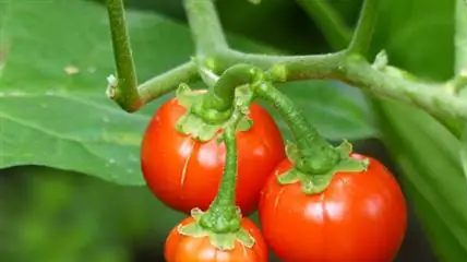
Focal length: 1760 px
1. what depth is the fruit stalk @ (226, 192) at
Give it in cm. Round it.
36 cm
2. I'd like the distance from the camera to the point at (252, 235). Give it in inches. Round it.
15 in
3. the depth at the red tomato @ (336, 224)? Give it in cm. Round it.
36 cm
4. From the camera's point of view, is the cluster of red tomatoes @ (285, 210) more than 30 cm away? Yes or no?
yes
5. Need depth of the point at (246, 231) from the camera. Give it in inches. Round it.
15 in
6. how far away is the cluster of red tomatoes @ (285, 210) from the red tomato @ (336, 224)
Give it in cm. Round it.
1 cm
